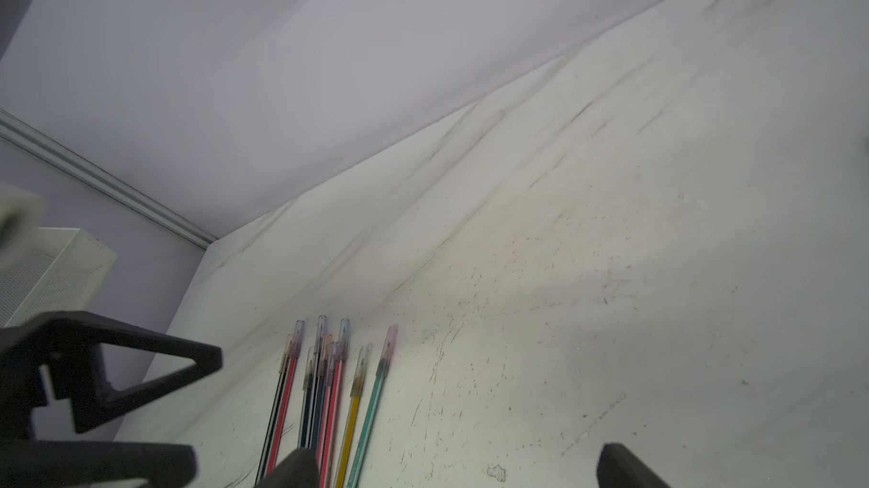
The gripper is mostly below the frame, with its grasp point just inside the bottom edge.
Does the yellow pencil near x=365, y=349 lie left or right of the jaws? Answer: left
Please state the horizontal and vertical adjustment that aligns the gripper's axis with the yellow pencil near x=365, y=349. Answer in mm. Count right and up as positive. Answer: [-94, -123]
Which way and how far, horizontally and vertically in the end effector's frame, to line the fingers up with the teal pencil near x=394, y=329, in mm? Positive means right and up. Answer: [-64, -103]
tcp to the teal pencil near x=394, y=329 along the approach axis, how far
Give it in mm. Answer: 212
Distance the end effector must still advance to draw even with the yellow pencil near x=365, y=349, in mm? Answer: 207
